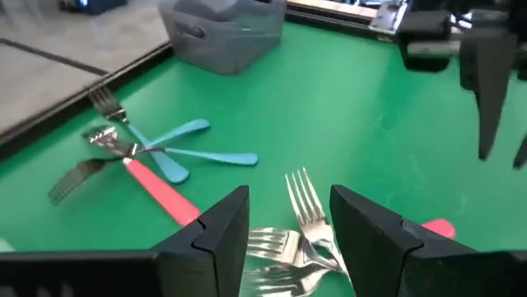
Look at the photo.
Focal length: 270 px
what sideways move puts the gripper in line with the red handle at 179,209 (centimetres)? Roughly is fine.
9 centimetres left
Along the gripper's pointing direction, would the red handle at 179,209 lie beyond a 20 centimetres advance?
no
